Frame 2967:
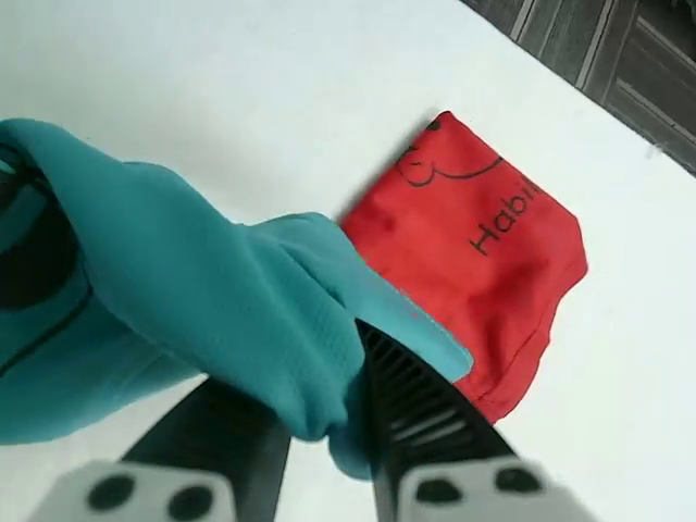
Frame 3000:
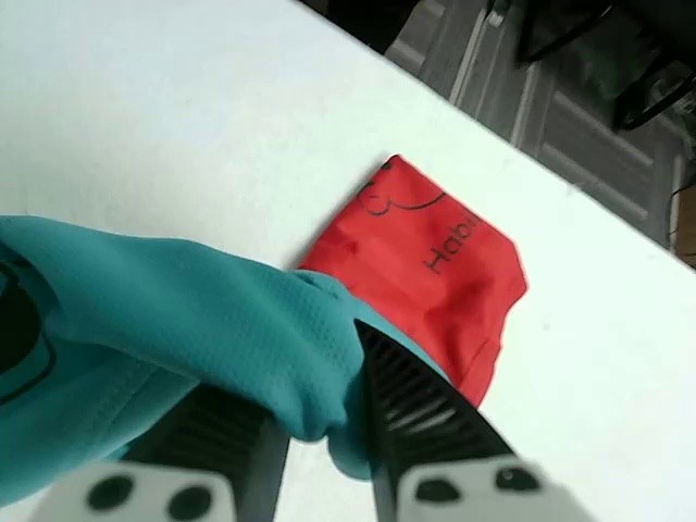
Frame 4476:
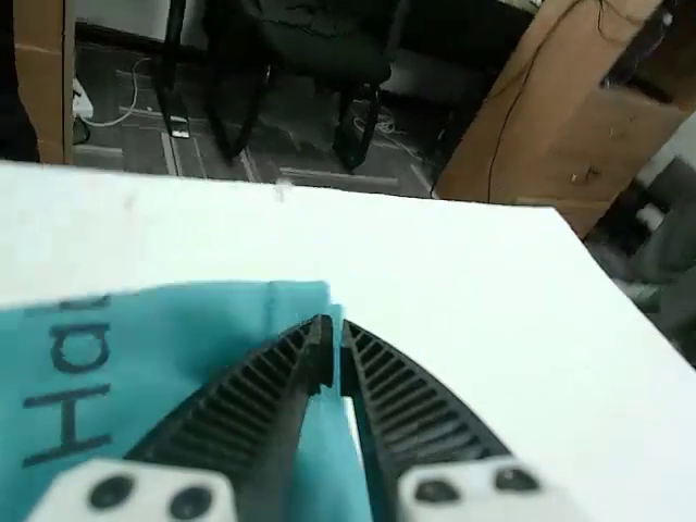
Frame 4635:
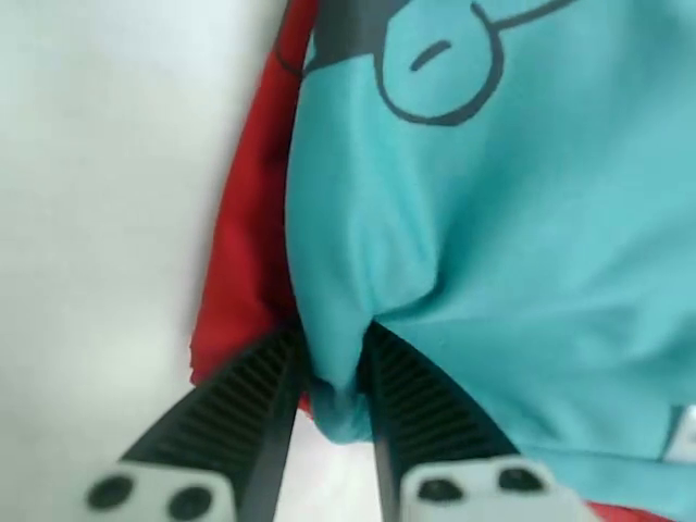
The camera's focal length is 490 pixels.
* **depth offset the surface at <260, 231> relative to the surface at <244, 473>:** 5.0 centimetres
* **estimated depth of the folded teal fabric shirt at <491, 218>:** 11.9 centimetres
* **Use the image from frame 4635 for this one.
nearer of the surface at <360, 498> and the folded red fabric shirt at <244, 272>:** the folded red fabric shirt at <244, 272>
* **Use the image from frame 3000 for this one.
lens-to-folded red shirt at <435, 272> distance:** 37.5 centimetres
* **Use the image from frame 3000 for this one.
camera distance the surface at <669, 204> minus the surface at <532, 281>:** 135.1 centimetres
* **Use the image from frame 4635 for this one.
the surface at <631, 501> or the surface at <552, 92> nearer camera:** the surface at <552, 92>
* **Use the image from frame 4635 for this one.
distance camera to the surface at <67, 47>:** 13.1 centimetres
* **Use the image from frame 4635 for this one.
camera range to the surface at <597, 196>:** 11.7 centimetres
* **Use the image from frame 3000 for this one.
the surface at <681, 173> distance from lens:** 187.5 centimetres
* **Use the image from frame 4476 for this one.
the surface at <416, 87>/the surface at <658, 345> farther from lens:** the surface at <416, 87>
